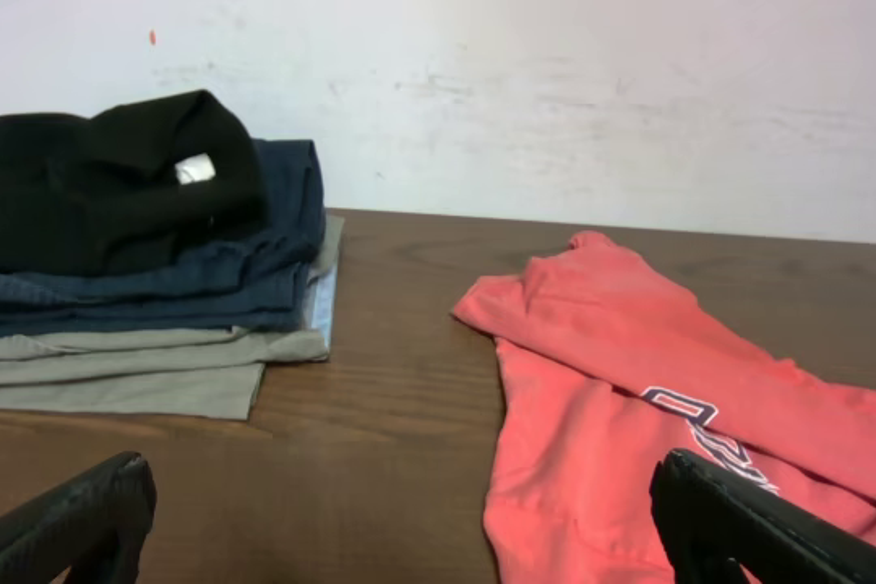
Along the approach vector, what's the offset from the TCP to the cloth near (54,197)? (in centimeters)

28.4 centimeters more.

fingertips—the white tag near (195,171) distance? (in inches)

I'd put it at 15.2 inches.

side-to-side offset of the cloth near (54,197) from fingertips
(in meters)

0.245 meters to the left.

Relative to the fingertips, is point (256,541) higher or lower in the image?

In the image, point (256,541) appears lower than the fingertips.

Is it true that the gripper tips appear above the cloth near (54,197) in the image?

No.

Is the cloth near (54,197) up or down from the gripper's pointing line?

Shift down.

